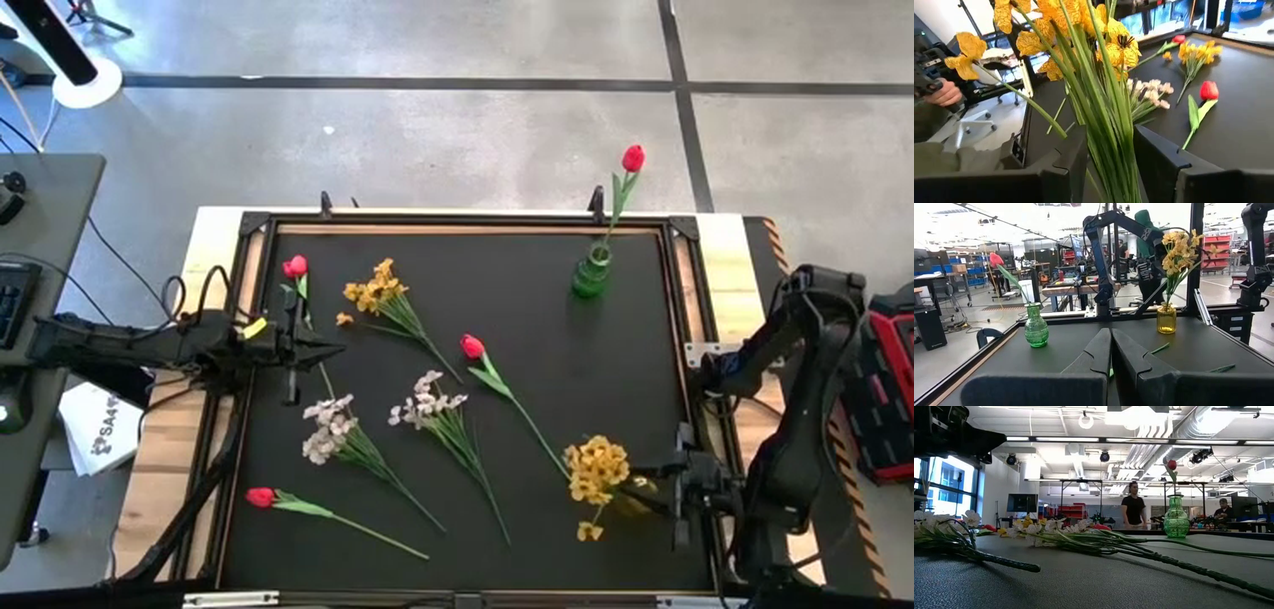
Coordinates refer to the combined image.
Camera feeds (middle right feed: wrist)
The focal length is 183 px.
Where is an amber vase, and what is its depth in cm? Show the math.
Pixel: (1165, 318)
Edge pixels: (1166, 303), (1166, 333)
Span in pixels = 333 - 303 = 30 px
True span ≈ 10.1 cm
Distance = focal length * true span / span in pixels = 183 * 10.1 / 30 = 61.6 cm
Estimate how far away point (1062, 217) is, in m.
4.527
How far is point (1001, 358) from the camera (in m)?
0.541
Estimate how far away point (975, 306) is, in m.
5.308
